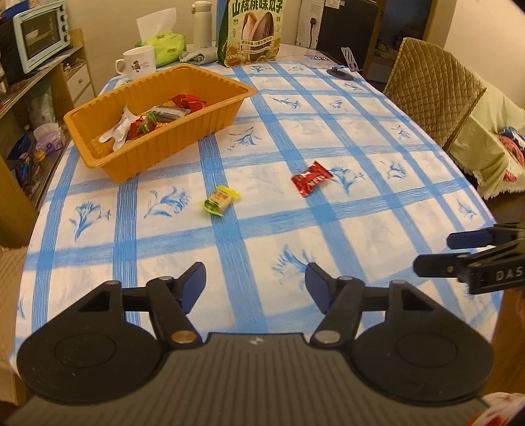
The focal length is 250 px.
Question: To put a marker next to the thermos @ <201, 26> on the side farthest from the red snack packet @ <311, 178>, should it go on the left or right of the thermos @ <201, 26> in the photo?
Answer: left

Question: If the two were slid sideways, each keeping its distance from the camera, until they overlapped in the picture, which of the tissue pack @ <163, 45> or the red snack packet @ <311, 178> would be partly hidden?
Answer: the tissue pack

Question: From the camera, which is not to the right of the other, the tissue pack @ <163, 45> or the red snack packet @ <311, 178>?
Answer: the tissue pack

